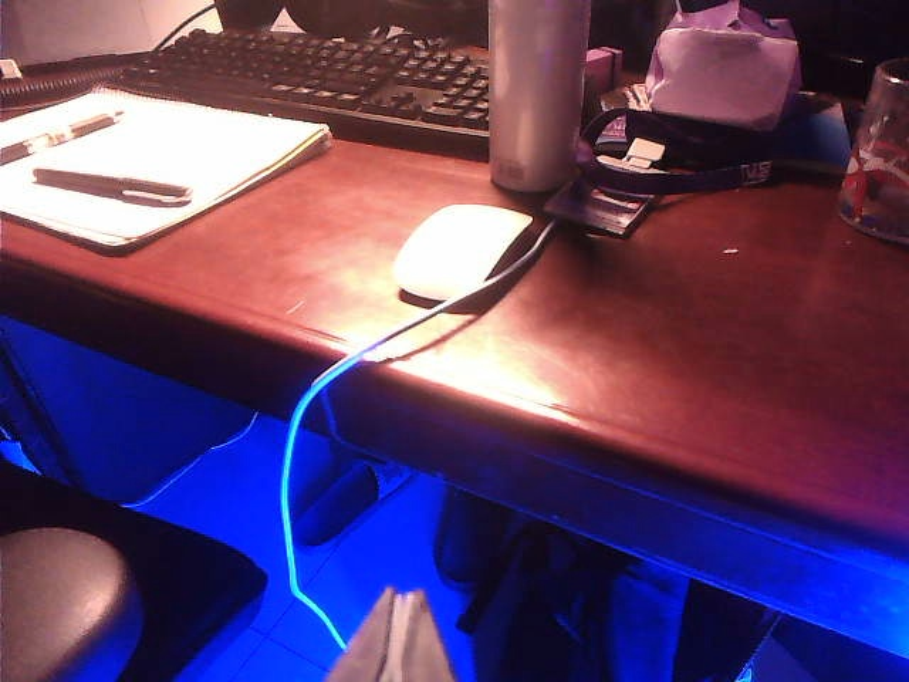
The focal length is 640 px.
The dark round seat at pixel (66, 604) is located 28.1 cm from the end effector's fingertips.
